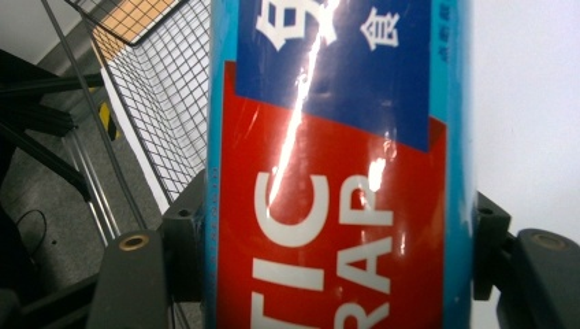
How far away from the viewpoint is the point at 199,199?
0.082 meters

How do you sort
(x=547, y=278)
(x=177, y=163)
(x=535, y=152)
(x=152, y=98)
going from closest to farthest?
(x=547, y=278), (x=535, y=152), (x=177, y=163), (x=152, y=98)

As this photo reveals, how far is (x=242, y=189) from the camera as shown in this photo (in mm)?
62

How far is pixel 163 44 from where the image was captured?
35.2cm

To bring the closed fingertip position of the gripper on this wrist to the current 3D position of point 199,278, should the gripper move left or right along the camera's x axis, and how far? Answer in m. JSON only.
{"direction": "left", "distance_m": 0.033}

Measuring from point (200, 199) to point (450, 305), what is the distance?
0.065 metres

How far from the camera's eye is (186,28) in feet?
1.131

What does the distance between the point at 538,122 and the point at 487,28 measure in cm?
8.8

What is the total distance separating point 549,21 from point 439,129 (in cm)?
26.8

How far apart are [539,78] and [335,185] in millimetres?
261

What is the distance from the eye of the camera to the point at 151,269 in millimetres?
61

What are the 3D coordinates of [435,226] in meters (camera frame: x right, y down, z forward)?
(0.029, 0.012, 0.059)

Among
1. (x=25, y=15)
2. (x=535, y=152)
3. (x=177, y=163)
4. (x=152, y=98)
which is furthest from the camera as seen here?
(x=25, y=15)

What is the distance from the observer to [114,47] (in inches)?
14.41

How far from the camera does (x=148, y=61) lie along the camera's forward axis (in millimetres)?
356

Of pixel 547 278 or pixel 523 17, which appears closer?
pixel 547 278

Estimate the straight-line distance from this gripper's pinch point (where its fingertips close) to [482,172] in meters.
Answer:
0.181

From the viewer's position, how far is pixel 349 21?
5.6 centimetres

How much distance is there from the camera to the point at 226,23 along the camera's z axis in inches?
2.48

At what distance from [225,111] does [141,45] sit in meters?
0.370

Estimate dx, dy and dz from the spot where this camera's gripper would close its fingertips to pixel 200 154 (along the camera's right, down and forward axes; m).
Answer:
(-0.102, -0.018, 0.192)

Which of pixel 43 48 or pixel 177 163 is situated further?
pixel 43 48

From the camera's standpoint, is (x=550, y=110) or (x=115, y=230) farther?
(x=115, y=230)

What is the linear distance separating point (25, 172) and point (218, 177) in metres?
1.703

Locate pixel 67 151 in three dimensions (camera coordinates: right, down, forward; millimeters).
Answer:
(-940, -55, 1243)

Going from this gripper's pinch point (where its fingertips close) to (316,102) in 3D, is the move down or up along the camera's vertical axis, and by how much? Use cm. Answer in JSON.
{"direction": "up", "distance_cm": 1.9}

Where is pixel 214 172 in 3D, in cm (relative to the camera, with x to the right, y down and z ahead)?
(-1.7, 0.2, 6.6)
